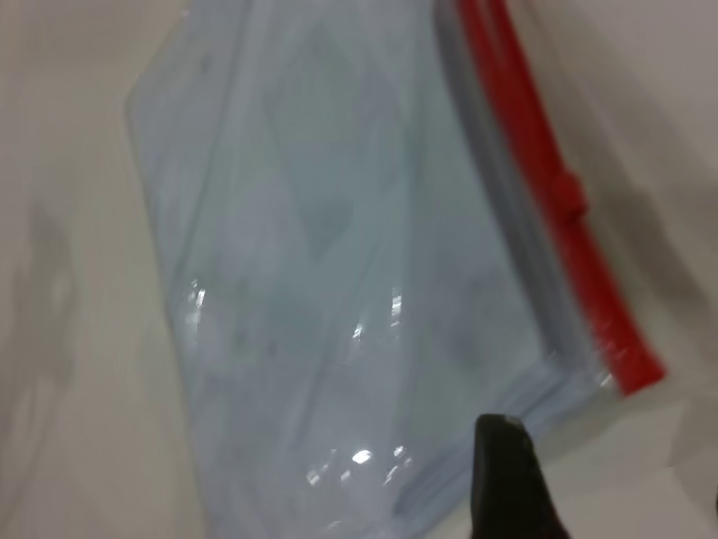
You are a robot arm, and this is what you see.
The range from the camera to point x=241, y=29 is 31.9 centimeters.
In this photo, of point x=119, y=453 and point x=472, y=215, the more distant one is point x=119, y=453.
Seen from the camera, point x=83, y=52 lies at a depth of 44.2 centimeters.
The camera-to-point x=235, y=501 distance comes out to 29.4 centimeters.
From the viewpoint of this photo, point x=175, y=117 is 35.5 centimeters away.
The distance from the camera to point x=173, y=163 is 35.3 centimeters.
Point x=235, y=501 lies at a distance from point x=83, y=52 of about 30.7 centimeters.
